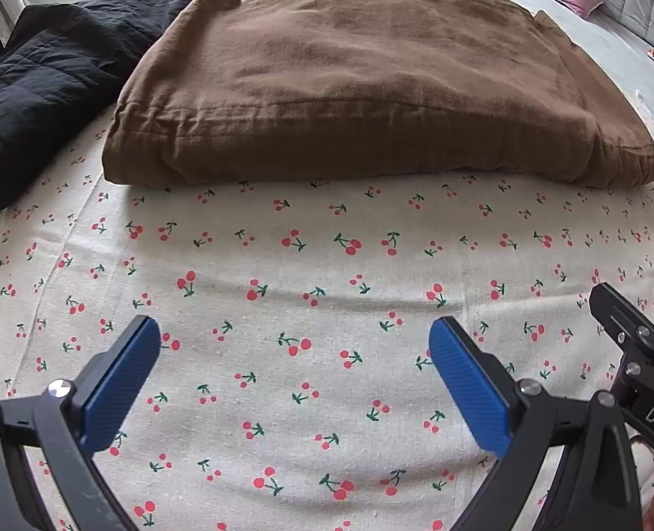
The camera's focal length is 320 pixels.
Operator: Point (51,314) to the black padded jacket at (42,67), how far (cm)? Roughly is fine. Number only.
Robot: 33
Operator: Find a large brown garment. Give the pixel, then the depth in cm.
Robot: (358,83), 19 cm
Operator: Of point (147,279) and point (131,485), which one is farther from the camera?
Robot: point (147,279)
Operator: Work out how far point (135,261) is from the camera's viewpoint. In cm, please. Roughly is fine. Number only.
Robot: 19
